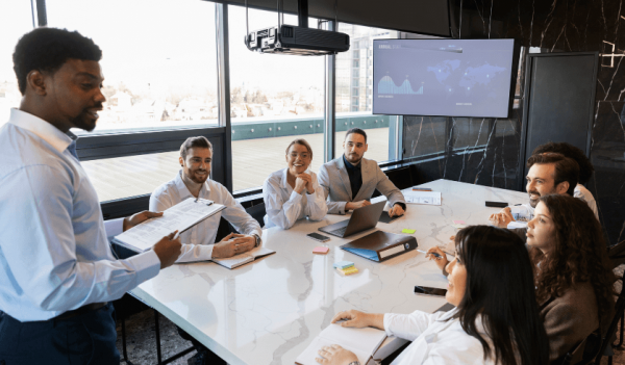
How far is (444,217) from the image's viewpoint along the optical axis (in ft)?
9.95

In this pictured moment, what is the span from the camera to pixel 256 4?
3.68 metres

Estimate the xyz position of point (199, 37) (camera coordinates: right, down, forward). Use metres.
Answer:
(-0.91, -1.17, 3.52)

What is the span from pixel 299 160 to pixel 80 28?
5.51 ft

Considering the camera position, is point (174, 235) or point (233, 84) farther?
point (233, 84)

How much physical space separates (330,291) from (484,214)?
171 centimetres

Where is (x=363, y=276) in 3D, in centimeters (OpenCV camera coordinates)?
(24, 44, 205)

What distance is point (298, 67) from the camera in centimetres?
431

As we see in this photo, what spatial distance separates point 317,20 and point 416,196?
2.10 meters

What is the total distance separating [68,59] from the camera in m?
1.17

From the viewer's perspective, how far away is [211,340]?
1505 mm

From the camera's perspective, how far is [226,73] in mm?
3637

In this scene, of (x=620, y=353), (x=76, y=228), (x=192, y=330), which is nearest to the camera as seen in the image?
(x=76, y=228)

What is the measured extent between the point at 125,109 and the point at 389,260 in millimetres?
2189

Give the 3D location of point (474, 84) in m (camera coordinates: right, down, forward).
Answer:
(1.74, -1.05, 4.69)

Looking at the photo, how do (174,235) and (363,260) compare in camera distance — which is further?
(363,260)

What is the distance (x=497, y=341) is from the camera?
111 cm

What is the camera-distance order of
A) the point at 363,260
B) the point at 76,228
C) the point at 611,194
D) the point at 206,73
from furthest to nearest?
the point at 611,194 → the point at 206,73 → the point at 363,260 → the point at 76,228

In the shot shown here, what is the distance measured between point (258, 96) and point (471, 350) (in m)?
3.25

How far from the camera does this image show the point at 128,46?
10.3ft

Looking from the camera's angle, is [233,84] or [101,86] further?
[233,84]

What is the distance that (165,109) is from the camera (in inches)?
134

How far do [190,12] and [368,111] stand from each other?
8.42ft
